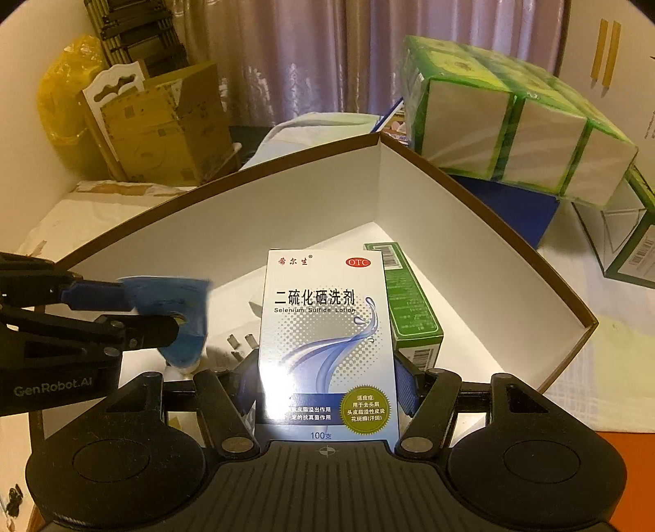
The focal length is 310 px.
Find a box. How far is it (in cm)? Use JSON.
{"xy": [326, 350], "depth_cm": 12.3}
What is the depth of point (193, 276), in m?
0.274
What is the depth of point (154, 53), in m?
1.059
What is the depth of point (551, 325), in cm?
16.7
